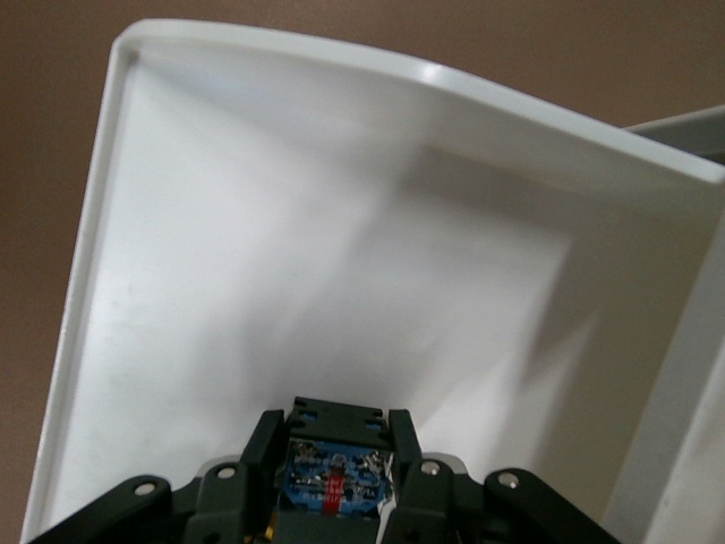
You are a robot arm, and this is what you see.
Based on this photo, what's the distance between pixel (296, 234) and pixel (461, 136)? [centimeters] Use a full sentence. From pixel (296, 234) to pixel (461, 136) it is 6.2 centimetres.
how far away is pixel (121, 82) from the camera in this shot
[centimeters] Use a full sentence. Pixel (121, 82) is at a depth of 12.8 centimetres.
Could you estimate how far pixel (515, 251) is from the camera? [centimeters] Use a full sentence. Relative to the camera, pixel (515, 251) sits at a depth of 15.7 centimetres.
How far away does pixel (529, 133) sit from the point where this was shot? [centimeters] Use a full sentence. In this image, the depth of pixel (529, 133) is roughly 10.7 centimetres.
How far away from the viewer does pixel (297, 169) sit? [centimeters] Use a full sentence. Pixel (297, 169) is at a depth of 14.4 centimetres.
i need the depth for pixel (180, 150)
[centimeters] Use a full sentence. From where the picture was taken, pixel (180, 150) is about 13.6 centimetres away.
